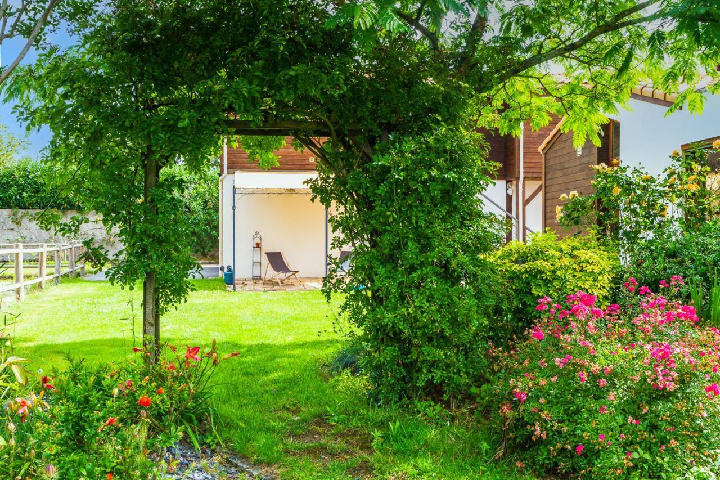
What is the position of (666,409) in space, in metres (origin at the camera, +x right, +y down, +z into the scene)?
(1.75, 0.97, 3.06)

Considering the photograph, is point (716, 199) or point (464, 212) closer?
point (464, 212)

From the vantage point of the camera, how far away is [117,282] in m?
3.83

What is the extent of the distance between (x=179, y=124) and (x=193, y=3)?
0.93 m

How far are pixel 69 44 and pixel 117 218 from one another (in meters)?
1.44

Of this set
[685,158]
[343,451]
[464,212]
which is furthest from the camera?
[685,158]

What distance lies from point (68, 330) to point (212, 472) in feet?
17.6

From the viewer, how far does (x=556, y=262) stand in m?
4.86

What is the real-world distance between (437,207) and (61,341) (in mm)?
5506

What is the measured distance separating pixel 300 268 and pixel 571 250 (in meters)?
10.8

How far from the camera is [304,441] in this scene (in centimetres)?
386

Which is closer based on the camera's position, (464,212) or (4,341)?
(4,341)

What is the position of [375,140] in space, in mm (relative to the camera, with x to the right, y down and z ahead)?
(131, -844, 4539)

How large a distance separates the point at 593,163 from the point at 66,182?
8770mm

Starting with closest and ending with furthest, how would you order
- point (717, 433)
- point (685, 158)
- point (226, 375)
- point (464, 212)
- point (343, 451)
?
point (717, 433), point (343, 451), point (464, 212), point (226, 375), point (685, 158)

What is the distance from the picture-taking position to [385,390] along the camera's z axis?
170 inches

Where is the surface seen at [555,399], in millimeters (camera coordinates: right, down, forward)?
(1212, 990, 3318)

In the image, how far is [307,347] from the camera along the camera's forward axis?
22.0ft

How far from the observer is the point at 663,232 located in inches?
229

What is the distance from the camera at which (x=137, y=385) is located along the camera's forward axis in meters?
3.43

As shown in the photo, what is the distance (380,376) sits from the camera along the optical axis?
4.46 m

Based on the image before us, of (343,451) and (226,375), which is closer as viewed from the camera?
(343,451)

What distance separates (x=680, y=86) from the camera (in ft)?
25.0
